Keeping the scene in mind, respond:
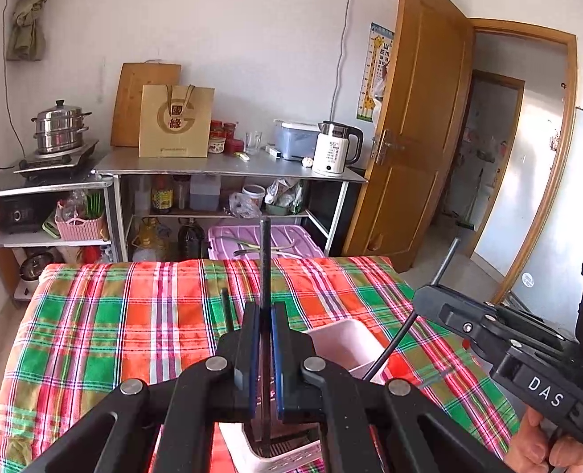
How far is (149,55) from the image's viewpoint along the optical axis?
1004mm

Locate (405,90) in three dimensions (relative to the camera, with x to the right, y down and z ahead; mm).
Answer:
(582, -717, 1136)

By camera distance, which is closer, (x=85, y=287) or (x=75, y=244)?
(x=85, y=287)

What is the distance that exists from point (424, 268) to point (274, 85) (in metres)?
1.834

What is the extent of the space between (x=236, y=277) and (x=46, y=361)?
0.367 metres

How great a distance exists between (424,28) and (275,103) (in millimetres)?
950

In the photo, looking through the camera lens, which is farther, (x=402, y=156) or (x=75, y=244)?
(x=402, y=156)

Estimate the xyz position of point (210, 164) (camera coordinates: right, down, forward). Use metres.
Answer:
(-0.335, -0.301, 1.078)

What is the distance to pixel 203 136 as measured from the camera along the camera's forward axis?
110.1cm

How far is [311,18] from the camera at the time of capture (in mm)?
1178

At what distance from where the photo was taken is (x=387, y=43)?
4.570ft

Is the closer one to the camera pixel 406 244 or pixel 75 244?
pixel 75 244

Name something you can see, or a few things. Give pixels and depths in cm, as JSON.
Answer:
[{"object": "white utensil holder", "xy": [342, 346], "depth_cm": 27.9}, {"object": "plaid tablecloth", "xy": [128, 328], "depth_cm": 34.0}]

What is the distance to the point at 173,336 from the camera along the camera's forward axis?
35.4 centimetres

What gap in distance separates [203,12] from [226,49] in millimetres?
255

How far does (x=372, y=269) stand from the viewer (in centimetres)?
62.6

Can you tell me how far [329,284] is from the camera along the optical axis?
54.5cm

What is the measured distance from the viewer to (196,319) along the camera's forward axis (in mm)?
398
